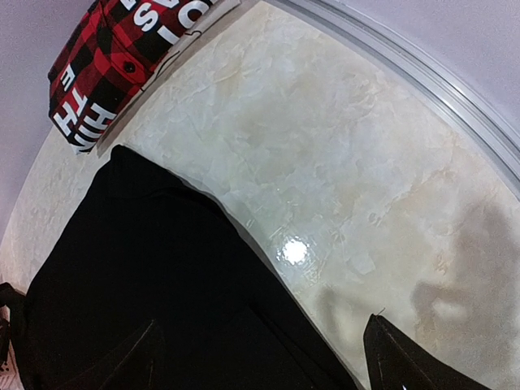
To back the gripper away from the black garment at pixel x=149, y=251 along the image's horizontal axis, should it move left or right? -> Right.
Estimate from the photo: is the cloth at pixel x=112, y=53 within 100 millimetres of the gripper's fingertips in a straight line? (yes/no) -> No.
With the cloth at pixel x=112, y=53 as the fixed target, is the black garment at pixel x=149, y=251 moved down or up in the image? -> Up.
